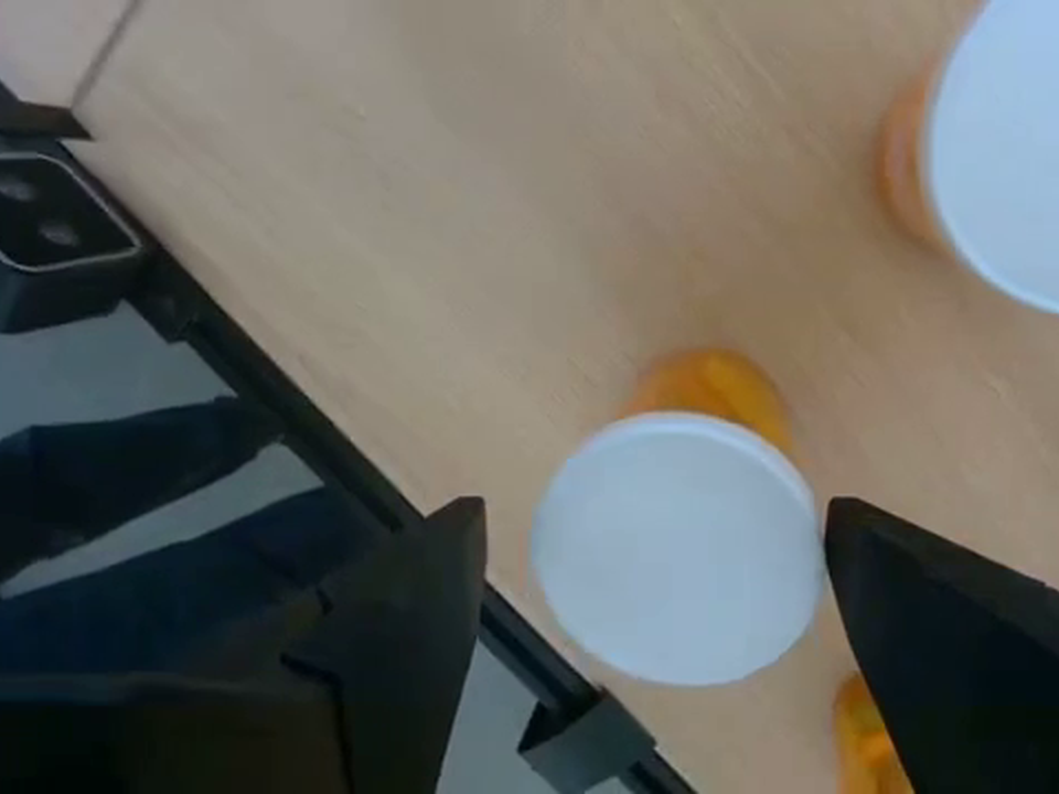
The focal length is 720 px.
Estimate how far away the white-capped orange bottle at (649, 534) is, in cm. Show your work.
Real span ≈ 3.8 cm
Endpoints: (535, 570), (807, 485)
Apparent span = √((807 − 535)² + (570 − 485)²) = 285 px
Distance from the camera = focal length × real span / apparent span = 720 × 3.8 / 285 = 9.6 cm
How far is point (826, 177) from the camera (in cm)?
14.9
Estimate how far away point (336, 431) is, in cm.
23.9
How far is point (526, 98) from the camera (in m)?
0.157
